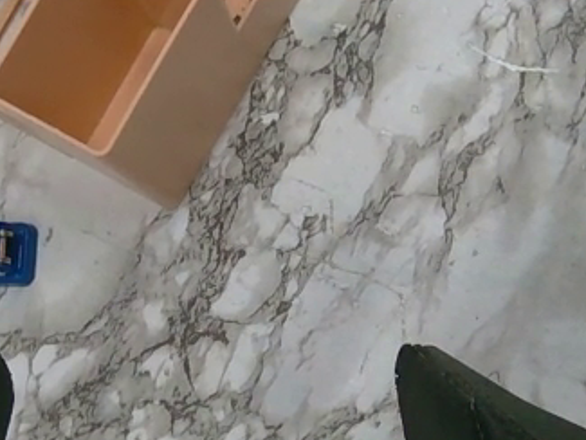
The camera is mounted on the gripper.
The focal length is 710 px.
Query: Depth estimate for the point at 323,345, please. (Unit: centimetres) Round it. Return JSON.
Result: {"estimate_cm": 32}
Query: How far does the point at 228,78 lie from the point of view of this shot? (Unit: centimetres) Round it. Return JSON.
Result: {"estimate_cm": 33}
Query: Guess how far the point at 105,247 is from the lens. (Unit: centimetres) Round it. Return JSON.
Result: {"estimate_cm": 35}
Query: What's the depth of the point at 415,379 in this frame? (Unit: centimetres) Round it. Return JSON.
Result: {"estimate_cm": 14}
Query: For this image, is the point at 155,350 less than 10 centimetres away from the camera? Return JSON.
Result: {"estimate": false}
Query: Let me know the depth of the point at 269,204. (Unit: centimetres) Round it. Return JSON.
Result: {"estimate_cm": 34}
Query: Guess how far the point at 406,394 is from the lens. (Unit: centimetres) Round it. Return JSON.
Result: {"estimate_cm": 15}
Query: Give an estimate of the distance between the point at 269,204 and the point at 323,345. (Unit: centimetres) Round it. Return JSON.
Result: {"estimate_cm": 7}
